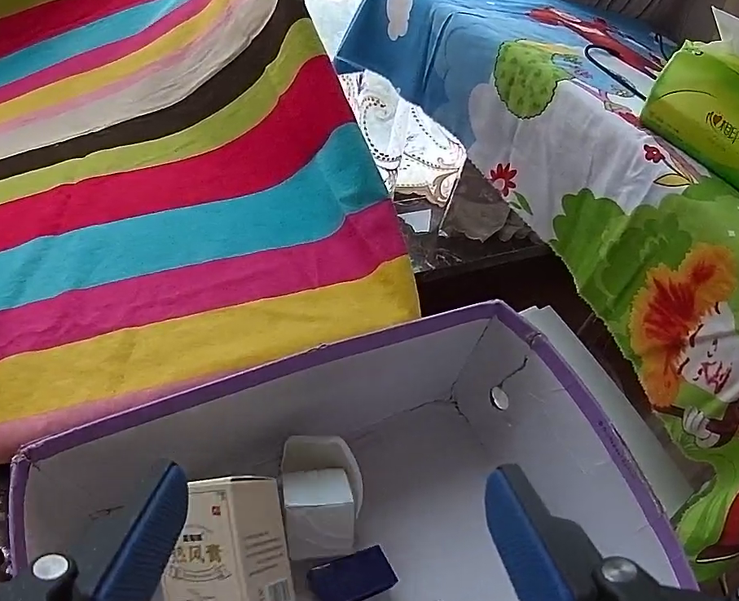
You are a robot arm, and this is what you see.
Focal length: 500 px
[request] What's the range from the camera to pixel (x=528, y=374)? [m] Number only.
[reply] 0.315
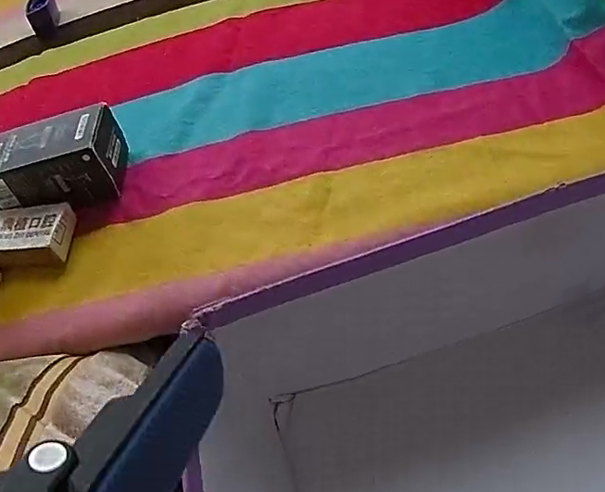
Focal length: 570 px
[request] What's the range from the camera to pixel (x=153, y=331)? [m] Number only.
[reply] 0.265
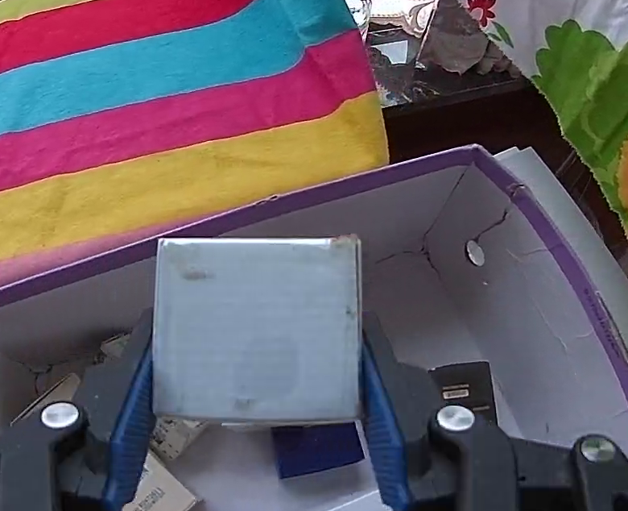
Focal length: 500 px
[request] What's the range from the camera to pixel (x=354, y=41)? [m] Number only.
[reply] 0.282
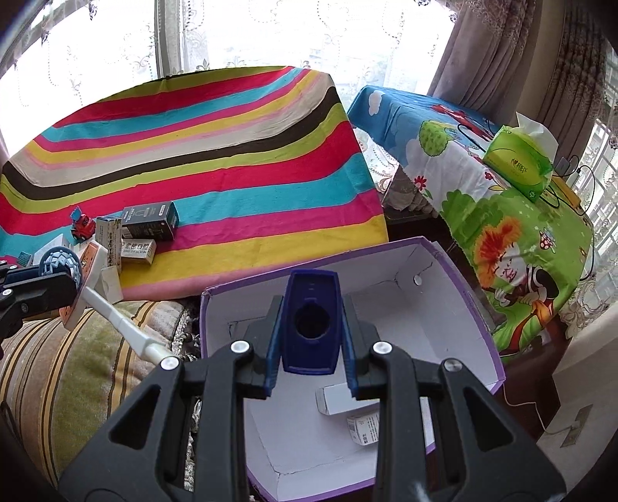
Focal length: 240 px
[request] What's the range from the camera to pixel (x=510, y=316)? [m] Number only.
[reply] 0.290
